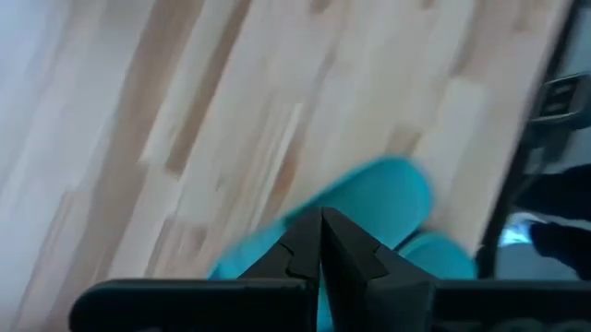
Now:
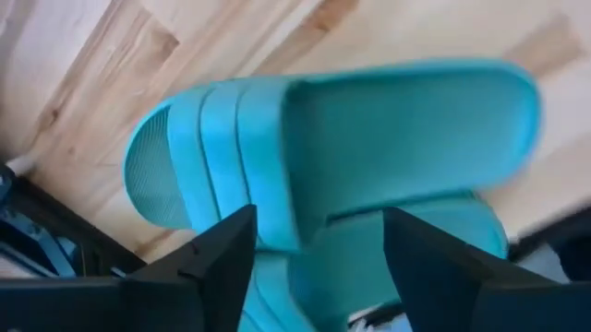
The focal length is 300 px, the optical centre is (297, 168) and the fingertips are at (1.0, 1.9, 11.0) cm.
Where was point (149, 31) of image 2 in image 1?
[188, 233]
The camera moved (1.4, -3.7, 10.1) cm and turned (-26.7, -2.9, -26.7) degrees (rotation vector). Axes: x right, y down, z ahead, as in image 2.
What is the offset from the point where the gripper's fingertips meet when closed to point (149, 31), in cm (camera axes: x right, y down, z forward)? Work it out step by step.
Match in image 1: (188, 233)
Lens distortion: small
With the camera's turn undone = (188, 233) rotated by (26.7, 2.9, 26.7) degrees = (215, 41)
Parallax in x = 215 - 149 = 66 px
Pixels from centre = 215 - 297 = -82 px
Depth = (focal length * move right - pixels from centre * move ahead) / parallax = (300 * 1.4 - (-82) * 10.1) / 66 = (420 - (-828.2)) / 66 = 1248.2 / 66 = 18.9 cm
Right of the camera ~ -9.5 cm
Down from the camera ~ -8.7 cm
Offset = (right, down, depth) - fingertips = (-9.5, -8.7, 18.9) - (1.0, 1.9, 11.0) = (-10.5, -10.6, 7.9) cm
Between the fingers? no
